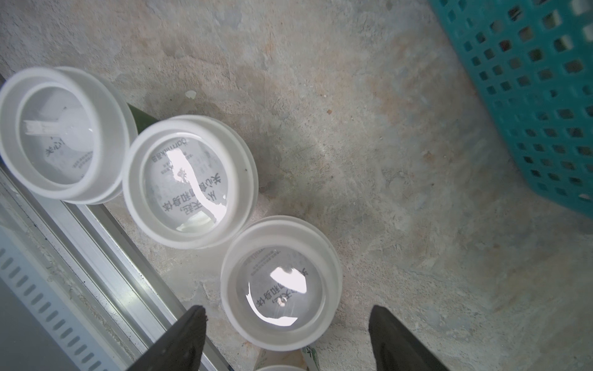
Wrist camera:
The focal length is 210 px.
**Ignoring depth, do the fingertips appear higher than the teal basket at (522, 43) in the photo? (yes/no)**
No.

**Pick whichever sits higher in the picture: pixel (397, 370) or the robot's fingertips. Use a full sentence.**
In the picture, the robot's fingertips appear higher than pixel (397, 370).

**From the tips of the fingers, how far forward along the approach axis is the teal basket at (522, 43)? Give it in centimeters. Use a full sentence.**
Along where the gripper points, the separation between its tips and the teal basket at (522, 43) is 6.6 cm.

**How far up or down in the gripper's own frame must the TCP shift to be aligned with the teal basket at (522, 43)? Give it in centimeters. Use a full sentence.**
The up/down offset of the teal basket at (522, 43) from the tool axis, in gripper coordinates, is 10.5 cm up.

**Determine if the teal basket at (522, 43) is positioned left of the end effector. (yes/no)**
no

